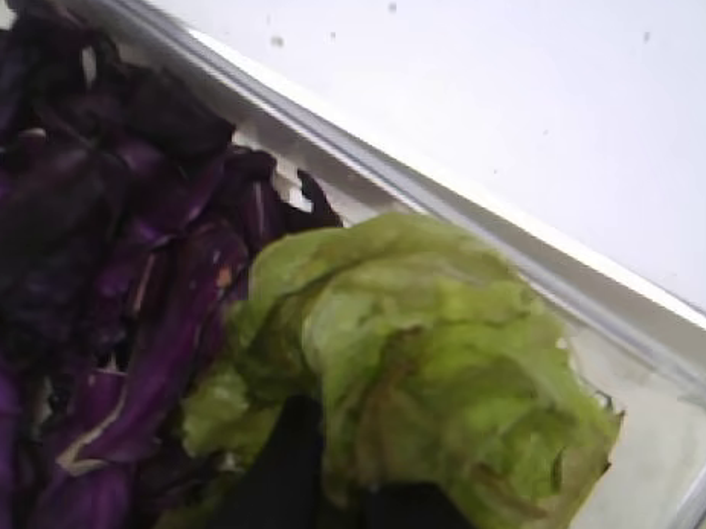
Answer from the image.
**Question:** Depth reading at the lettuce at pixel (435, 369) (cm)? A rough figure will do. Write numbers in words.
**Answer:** nine centimetres

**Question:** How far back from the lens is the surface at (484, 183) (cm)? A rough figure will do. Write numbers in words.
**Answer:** nineteen centimetres

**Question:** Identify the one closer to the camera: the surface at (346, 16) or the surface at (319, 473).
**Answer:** the surface at (319, 473)

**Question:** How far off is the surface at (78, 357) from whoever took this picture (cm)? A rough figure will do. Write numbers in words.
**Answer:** seventeen centimetres

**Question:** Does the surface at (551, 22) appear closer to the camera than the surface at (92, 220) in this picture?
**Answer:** nope

